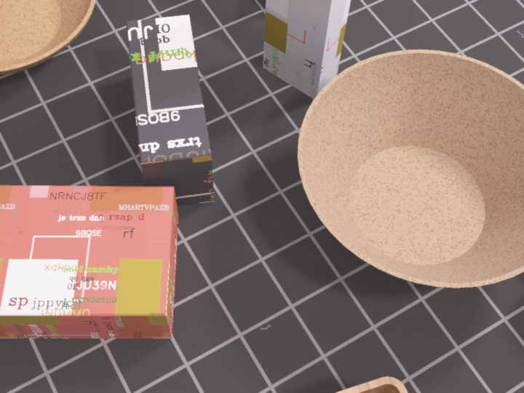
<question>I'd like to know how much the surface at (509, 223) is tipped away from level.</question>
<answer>55°</answer>
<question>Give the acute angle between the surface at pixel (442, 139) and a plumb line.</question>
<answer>36°</answer>
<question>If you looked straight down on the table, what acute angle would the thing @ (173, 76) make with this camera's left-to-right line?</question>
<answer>80°</answer>
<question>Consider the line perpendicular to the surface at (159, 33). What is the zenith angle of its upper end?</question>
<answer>0°</answer>
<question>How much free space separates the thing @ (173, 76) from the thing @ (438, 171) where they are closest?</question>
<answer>4.5cm</answer>
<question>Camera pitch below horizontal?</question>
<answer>61°</answer>
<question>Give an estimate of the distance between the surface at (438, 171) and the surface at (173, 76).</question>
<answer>16.5cm</answer>
